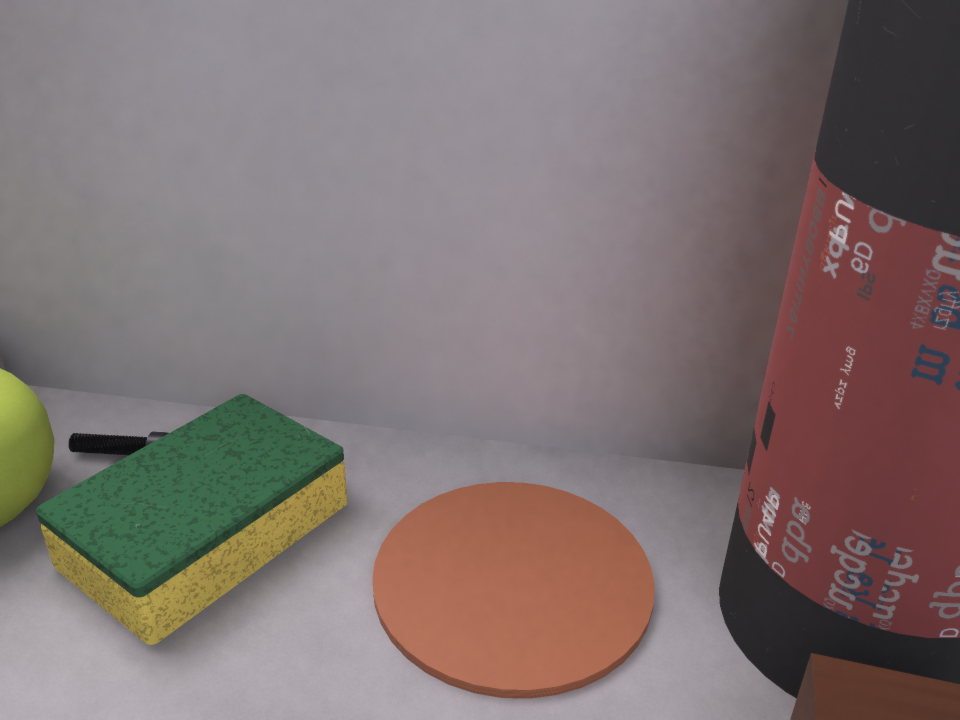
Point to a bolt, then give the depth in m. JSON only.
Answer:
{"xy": [110, 443], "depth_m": 0.366}

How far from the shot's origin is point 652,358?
35.3 centimetres

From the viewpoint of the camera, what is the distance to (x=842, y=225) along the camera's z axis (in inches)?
8.56

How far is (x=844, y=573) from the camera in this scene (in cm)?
24.9

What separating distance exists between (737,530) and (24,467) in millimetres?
242

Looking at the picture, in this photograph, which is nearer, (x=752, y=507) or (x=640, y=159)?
(x=752, y=507)

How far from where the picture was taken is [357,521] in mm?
343

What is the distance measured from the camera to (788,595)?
0.876ft

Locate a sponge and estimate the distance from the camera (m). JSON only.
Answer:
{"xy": [193, 514], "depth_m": 0.303}

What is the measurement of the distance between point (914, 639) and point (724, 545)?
3.55 inches

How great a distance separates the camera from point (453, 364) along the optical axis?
37.0 cm

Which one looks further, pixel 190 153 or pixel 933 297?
pixel 190 153

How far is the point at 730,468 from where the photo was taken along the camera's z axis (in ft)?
1.23

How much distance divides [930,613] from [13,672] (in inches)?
10.59

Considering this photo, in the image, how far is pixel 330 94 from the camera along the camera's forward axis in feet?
1.05

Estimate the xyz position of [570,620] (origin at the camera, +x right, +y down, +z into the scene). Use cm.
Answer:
(3.0, 8.5, 29.9)

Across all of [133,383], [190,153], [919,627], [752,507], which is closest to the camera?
[919,627]

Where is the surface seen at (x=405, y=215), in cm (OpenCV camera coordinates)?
(-2.8, -5.3, 33.8)

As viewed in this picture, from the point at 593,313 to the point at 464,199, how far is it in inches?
2.57
